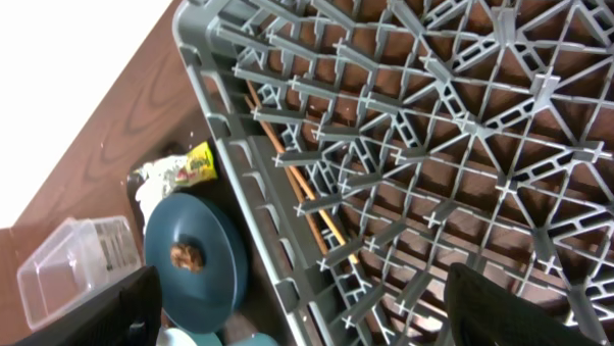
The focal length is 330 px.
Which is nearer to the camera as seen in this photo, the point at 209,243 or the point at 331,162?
the point at 331,162

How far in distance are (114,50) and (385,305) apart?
1.928 feet

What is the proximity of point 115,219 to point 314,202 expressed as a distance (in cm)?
46.1

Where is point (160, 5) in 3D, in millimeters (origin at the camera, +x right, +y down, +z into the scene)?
(-235, -270, 527)

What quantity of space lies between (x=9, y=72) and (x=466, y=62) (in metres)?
0.655

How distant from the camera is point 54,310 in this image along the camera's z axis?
2.371 ft

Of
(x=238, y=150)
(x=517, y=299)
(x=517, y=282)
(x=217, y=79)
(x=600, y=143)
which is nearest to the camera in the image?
(x=517, y=299)

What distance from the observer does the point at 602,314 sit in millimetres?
256

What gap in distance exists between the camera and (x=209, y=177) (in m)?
0.494

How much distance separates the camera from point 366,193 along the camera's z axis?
35.9cm

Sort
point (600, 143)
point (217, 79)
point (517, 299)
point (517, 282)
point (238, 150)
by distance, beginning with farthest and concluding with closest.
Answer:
point (217, 79) → point (238, 150) → point (517, 282) → point (600, 143) → point (517, 299)

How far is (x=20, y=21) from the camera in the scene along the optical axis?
453 millimetres

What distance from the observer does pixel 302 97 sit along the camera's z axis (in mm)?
390

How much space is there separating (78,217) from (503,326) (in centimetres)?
89.1

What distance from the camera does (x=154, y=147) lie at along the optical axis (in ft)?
1.875

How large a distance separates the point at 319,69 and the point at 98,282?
493mm

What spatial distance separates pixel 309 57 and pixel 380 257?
0.758ft

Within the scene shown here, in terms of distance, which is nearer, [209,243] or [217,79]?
[217,79]

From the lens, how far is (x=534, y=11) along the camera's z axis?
26.4 cm

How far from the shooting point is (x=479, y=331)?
8.4 cm

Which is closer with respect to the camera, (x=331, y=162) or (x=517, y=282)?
(x=517, y=282)

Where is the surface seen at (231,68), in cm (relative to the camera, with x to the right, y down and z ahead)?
(-9.6, -13.2, 41.9)

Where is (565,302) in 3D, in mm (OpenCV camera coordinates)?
(211, 105, 269)
